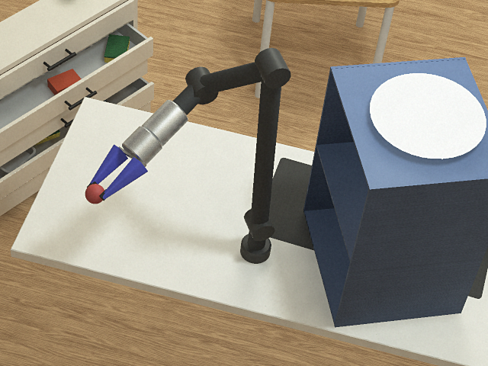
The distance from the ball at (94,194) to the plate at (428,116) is sixty-eight centimetres.
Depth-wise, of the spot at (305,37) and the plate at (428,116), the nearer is the plate at (428,116).
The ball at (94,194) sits two hundred twenty-five centimetres from the camera.
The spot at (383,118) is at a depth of two hundred twenty-six centimetres.
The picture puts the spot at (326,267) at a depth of two hundred sixty-one centimetres.
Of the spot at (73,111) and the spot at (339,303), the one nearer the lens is the spot at (339,303).
